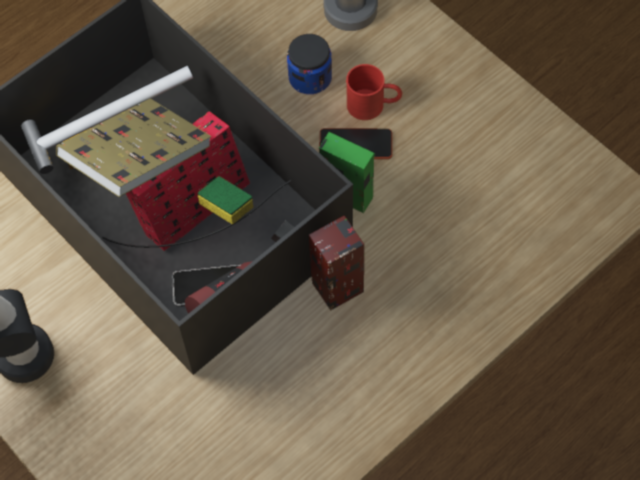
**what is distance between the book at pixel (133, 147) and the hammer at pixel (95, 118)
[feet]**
0.5 ft.

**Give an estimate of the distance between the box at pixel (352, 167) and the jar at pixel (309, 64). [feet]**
0.9 ft.

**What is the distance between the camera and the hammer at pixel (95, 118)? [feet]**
8.2 ft.

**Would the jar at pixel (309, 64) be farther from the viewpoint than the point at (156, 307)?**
Yes.

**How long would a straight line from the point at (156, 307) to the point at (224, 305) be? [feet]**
0.4 ft.

